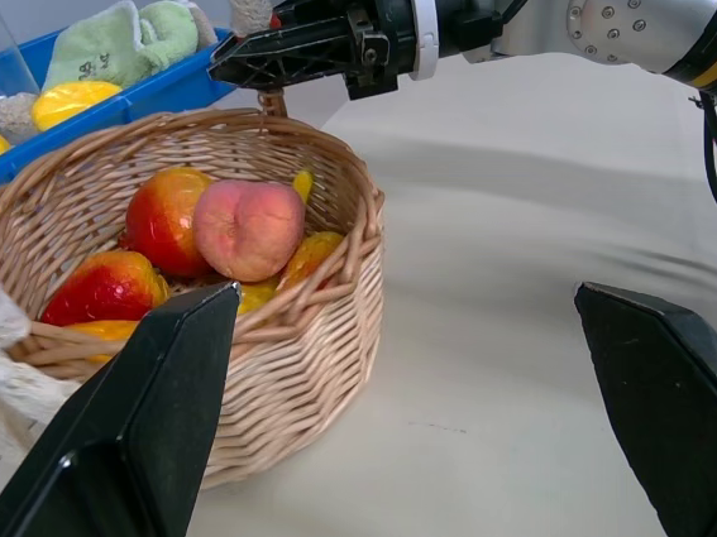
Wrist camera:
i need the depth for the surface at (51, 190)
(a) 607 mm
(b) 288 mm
b
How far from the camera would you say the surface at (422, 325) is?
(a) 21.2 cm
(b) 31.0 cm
b
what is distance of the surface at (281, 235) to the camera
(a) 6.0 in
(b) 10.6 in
b
